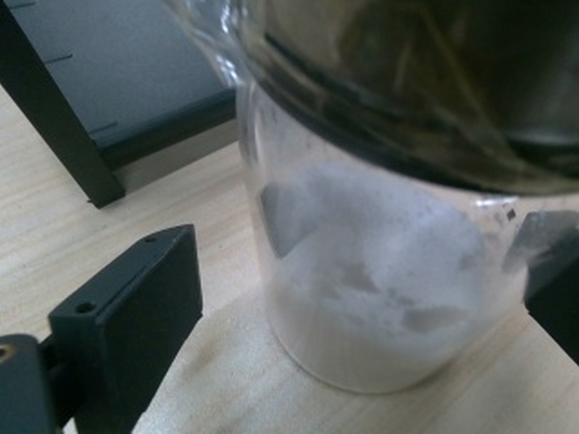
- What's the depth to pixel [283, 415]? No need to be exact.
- It's about 8 cm away.
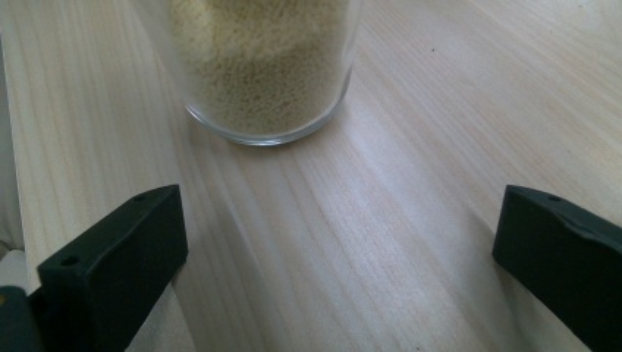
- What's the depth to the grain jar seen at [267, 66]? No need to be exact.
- It's about 11 cm away.
